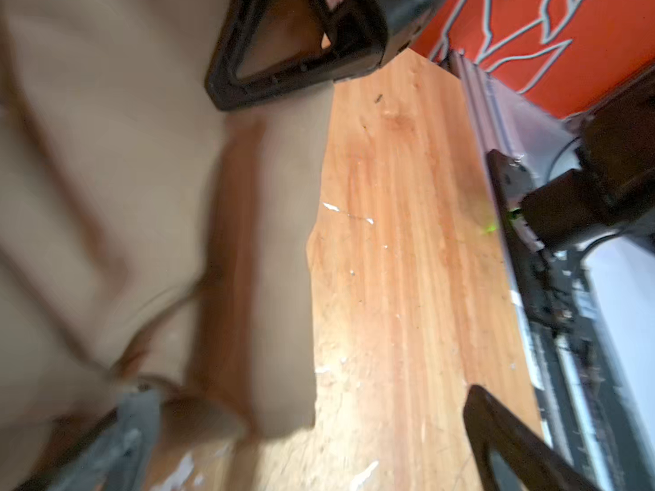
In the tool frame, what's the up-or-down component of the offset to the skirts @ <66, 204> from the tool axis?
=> Move 47 mm up.
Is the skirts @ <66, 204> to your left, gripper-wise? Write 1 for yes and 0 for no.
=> 1
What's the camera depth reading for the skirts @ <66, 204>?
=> Estimated at 107 mm.
